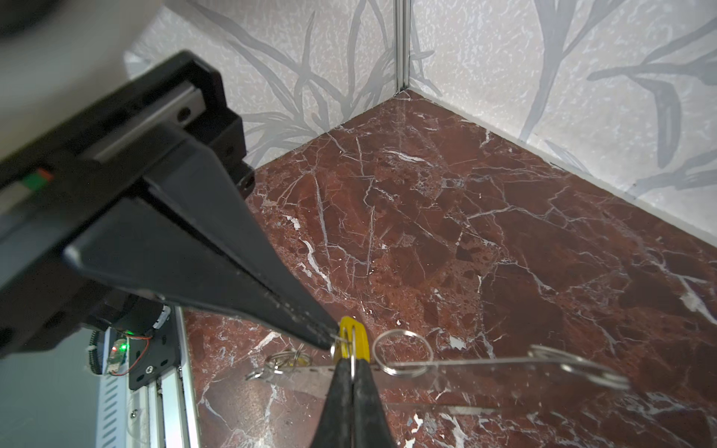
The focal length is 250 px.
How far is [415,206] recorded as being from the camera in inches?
18.94

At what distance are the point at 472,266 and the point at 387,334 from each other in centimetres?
16.5

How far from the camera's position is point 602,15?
37.2cm

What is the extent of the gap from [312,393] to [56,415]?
38.3cm

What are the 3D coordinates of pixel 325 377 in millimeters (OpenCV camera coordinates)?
(-31, 189, 335)

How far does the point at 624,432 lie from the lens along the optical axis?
261 millimetres

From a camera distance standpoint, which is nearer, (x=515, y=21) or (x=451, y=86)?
(x=515, y=21)

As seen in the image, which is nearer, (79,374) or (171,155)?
(171,155)

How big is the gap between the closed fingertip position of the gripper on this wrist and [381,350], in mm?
277

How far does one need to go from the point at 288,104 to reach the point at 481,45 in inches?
18.22

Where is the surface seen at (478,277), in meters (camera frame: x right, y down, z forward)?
(0.196, 0.074, 0.380)

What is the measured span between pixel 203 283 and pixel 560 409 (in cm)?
38.7

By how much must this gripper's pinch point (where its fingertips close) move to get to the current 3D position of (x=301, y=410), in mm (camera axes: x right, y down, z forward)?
(-59, 169, 226)

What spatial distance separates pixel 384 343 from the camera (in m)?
0.35

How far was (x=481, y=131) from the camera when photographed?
572mm

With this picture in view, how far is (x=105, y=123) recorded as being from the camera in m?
0.08

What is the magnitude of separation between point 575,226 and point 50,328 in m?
0.56

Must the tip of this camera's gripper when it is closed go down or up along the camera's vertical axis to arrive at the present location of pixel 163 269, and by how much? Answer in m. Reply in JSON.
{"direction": "up", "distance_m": 0.039}

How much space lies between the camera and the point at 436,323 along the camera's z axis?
35.4 centimetres

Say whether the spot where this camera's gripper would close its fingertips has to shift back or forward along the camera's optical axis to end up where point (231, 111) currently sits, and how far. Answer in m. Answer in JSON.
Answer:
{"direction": "forward", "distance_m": 0.018}

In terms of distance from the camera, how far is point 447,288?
0.38 m

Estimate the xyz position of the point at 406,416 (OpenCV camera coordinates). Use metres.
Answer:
(0.068, 0.212, 0.299)

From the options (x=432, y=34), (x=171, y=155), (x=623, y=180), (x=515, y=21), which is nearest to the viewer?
(x=171, y=155)

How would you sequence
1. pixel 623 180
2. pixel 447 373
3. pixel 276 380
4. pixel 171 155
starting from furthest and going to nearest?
pixel 623 180
pixel 276 380
pixel 447 373
pixel 171 155

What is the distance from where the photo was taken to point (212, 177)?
8.1 cm

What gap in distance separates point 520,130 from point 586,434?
1.666 feet

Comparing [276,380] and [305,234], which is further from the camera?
[305,234]
